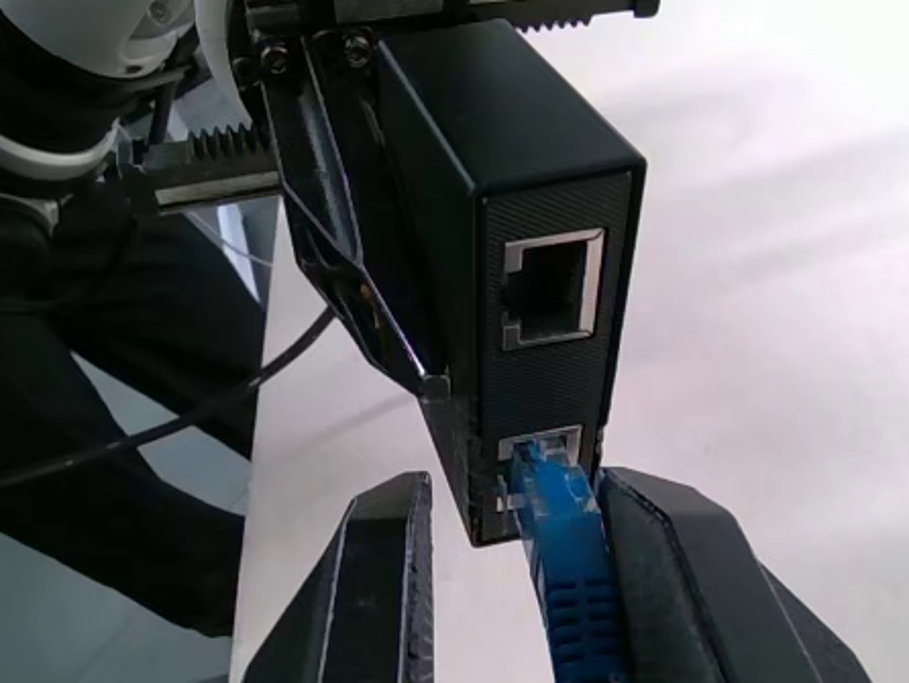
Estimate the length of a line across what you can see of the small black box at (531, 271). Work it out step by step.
Real size ~ 5.4 cm
Edges: (494, 20), (556, 434)
Apparent size = sqrt((556 - 494)**2 + (434 - 20)**2) = 419 px
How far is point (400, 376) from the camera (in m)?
0.11
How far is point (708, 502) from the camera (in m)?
0.08
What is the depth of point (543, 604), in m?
0.09
